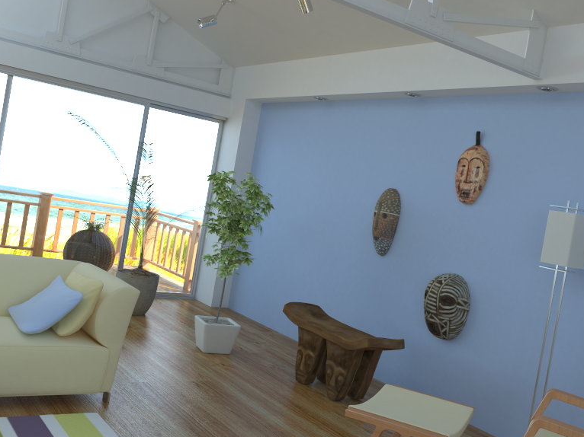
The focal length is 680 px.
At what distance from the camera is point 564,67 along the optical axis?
3905 millimetres

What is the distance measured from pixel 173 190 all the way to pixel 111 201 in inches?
26.9

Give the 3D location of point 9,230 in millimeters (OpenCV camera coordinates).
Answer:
(-2583, 107, 6282)

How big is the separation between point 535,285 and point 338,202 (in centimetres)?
212

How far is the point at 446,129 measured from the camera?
16.1 feet

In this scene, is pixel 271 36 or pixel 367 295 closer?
pixel 367 295

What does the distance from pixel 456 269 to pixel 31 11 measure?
4.42 m

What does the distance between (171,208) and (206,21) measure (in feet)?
7.20

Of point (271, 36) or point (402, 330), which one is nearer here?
point (402, 330)

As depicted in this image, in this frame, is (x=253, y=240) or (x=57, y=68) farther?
(x=253, y=240)

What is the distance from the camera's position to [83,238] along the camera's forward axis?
21.9ft

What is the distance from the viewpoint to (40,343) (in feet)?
11.4

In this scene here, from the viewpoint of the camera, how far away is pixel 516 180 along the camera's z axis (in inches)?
171

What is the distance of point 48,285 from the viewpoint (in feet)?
13.4

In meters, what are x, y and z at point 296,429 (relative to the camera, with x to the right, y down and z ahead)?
(0.03, 1.18, 3.80)

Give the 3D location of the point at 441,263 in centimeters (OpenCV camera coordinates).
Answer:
(106, 32, 479)

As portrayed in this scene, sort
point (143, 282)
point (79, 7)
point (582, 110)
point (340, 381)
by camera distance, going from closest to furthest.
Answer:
point (582, 110), point (340, 381), point (143, 282), point (79, 7)

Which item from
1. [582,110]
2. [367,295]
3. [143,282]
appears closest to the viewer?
[582,110]

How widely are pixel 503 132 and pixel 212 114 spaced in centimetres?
360

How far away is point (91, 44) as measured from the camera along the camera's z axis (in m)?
6.51

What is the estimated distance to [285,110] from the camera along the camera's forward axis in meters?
6.74

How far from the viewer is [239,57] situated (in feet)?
22.9

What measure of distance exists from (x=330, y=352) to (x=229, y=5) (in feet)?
10.5
